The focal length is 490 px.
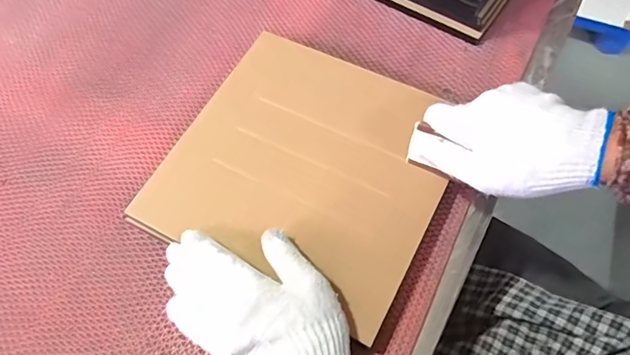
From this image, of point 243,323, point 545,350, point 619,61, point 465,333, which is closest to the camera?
point 243,323

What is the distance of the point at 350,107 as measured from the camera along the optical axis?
0.477 metres

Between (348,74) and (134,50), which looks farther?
(134,50)

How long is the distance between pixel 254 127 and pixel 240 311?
0.185 metres

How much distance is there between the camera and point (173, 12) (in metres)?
0.582

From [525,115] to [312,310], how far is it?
218mm

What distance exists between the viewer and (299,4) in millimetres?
581

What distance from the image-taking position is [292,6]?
1.907 feet

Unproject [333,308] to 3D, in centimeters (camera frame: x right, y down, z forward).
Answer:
(1.3, 9.7, 36.6)

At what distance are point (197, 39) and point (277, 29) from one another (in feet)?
0.306

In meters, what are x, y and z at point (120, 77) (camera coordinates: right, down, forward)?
(-0.214, -0.110, 0.540)

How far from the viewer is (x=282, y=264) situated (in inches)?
15.00

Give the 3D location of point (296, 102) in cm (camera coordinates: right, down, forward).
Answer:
(-1.8, -7.4, 48.4)

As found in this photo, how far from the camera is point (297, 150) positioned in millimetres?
463

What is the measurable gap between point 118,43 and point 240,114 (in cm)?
19.3

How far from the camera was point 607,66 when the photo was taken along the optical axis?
133.7 centimetres

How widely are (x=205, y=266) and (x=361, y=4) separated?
1.167 feet

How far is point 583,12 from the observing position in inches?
52.99

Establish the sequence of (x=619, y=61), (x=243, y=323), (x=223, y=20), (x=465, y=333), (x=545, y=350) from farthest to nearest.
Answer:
(x=619, y=61), (x=223, y=20), (x=465, y=333), (x=545, y=350), (x=243, y=323)

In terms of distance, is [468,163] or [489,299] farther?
[489,299]

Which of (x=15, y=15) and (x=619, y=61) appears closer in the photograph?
(x=15, y=15)

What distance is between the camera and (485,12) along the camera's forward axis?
0.510m
